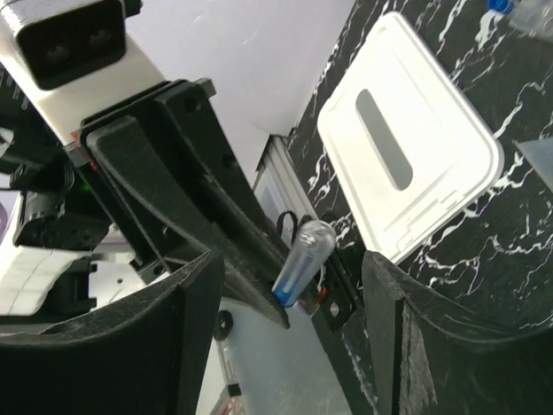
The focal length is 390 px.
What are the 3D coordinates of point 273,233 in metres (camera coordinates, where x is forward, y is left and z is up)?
(0.192, 0.001, -0.013)

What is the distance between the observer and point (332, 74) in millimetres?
630

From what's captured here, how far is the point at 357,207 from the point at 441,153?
151mm

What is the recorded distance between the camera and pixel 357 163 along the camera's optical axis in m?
0.533

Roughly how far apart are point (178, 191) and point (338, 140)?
16.98 inches

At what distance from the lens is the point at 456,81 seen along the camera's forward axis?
0.410 m

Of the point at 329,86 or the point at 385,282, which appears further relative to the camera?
the point at 329,86

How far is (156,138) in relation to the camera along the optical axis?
191 mm

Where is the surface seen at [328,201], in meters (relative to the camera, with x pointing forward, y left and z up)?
(0.624, -0.086, 0.009)

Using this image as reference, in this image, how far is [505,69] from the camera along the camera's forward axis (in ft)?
1.181

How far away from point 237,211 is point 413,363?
12.9cm

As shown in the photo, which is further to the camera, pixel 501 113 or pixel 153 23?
pixel 153 23

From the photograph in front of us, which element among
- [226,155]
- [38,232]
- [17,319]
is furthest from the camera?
[17,319]

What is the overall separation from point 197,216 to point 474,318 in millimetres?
133

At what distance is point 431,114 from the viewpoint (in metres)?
0.424

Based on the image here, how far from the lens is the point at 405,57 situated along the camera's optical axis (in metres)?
0.468

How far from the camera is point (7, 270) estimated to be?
0.353m

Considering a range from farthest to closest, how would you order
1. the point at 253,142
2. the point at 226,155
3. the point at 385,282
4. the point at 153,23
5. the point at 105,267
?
the point at 253,142
the point at 153,23
the point at 105,267
the point at 226,155
the point at 385,282

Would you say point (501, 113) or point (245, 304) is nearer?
point (245, 304)

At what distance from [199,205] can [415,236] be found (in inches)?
12.38

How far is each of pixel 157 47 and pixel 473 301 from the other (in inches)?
22.55

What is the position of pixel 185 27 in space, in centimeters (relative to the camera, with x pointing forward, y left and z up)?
(60.9, 13.9, 27.7)

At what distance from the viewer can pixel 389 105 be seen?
48.6 centimetres
